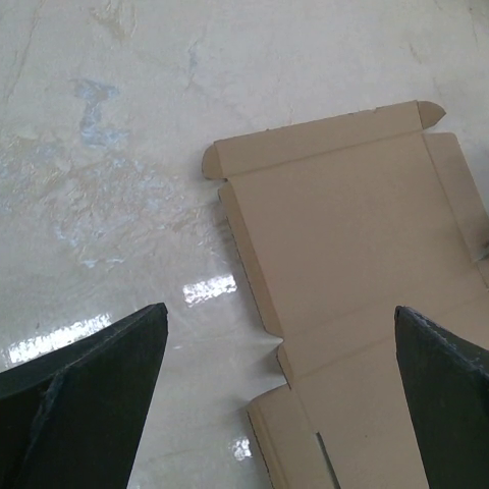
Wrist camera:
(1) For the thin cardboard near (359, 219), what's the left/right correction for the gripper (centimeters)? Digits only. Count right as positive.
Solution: 5.9
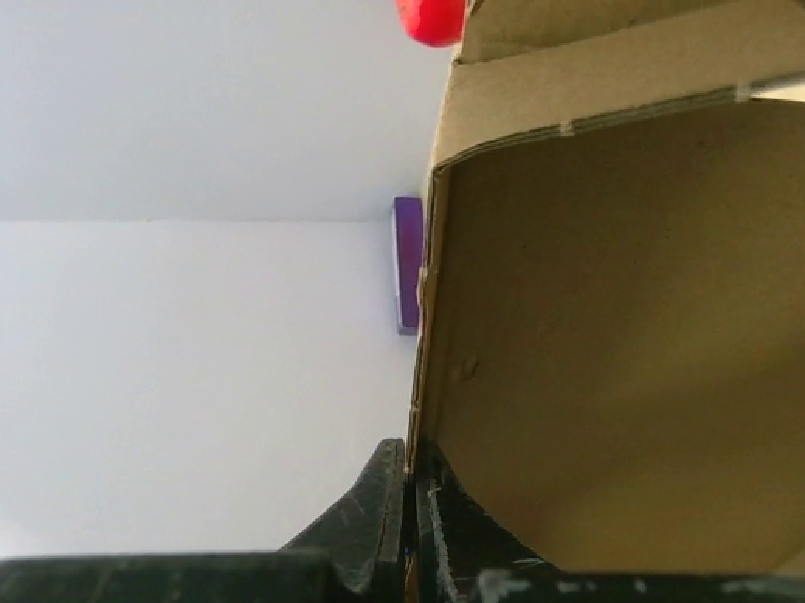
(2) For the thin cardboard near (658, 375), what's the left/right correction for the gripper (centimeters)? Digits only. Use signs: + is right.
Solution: 6.5
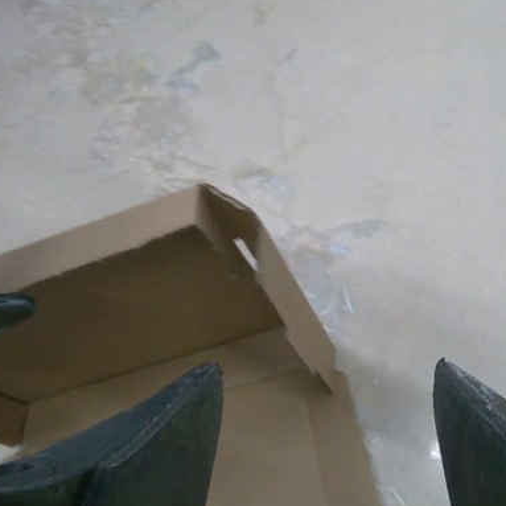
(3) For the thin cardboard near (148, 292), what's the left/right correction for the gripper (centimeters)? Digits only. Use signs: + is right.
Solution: -8.5
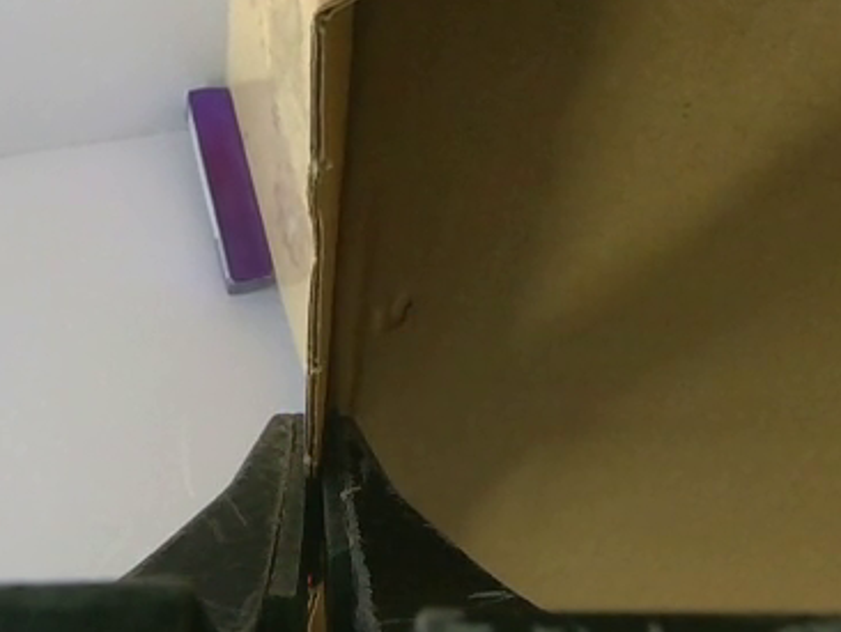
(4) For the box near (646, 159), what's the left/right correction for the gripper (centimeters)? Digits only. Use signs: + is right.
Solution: 5.4
